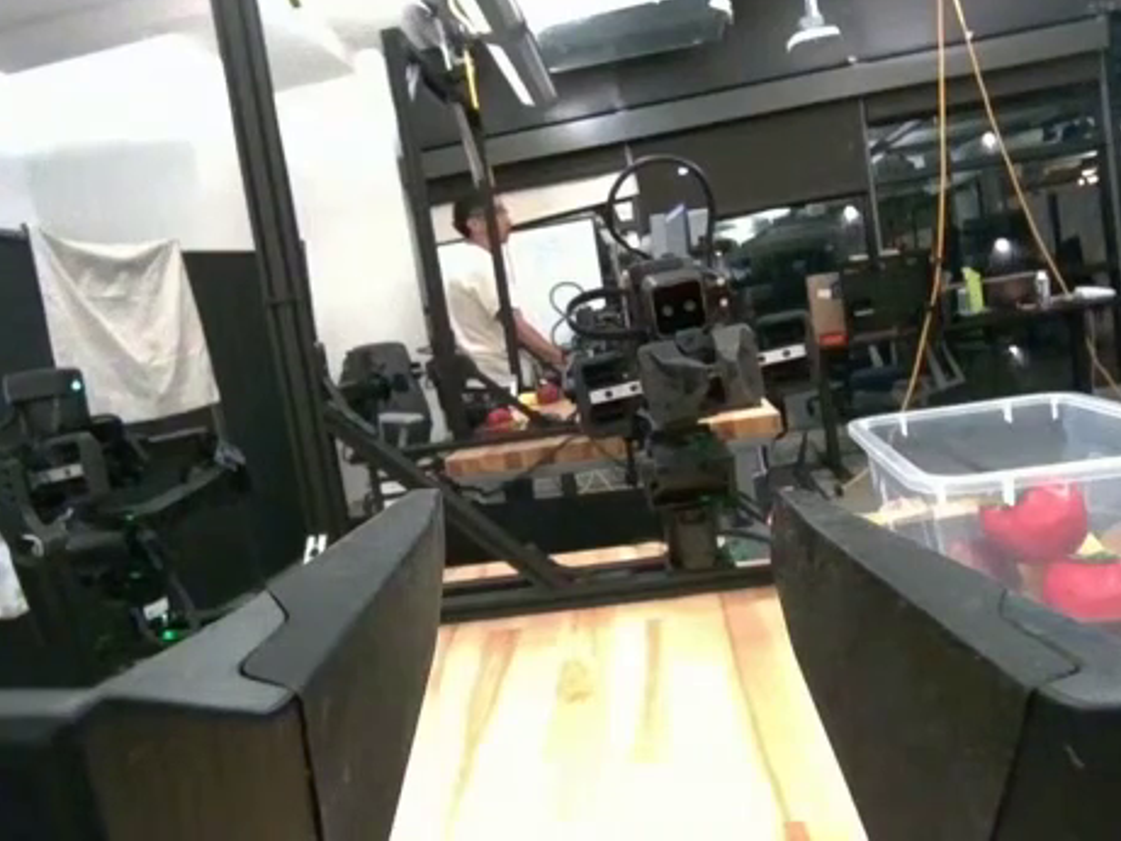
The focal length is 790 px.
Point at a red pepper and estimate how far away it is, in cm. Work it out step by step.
Pixel: (1034, 528)
Edge pixels: (981, 523), (1085, 523)
Apparent span = 1085 - 981 = 104 px
Physical span: about 5.8 cm
Depth = focal length * physical span / apparent span = 790 * 5.8 / 104 = 44.1 cm
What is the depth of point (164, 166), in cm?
398.2
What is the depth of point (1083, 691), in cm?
5.8
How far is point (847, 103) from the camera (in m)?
3.810
